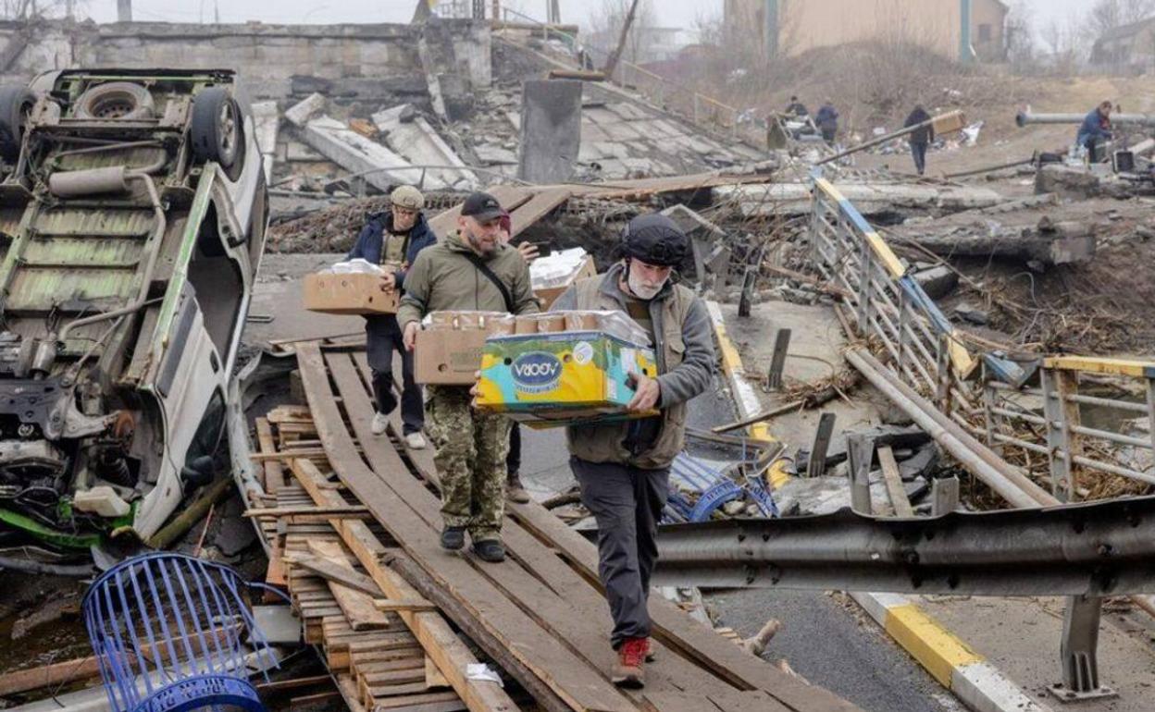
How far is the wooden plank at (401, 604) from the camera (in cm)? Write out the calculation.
Opposite edges: (374, 605), (435, 607)
Real span ~ 27.7 cm
Apparent span = sqrt((435 - 374)**2 + (607 - 605)**2) = 61 px
Focal length ~ 1390 px
Depth = focal length * real span / apparent span = 1390 * 27.7 / 61 = 631.2 cm
